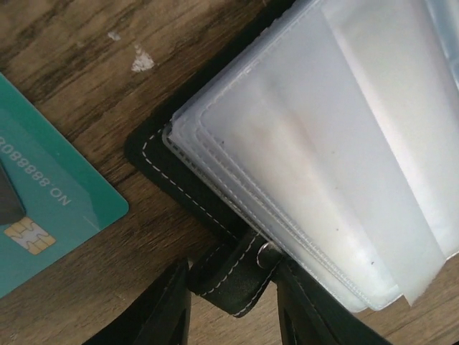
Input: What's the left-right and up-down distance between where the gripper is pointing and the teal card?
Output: Left by 4.6 centimetres, then up by 3.3 centimetres
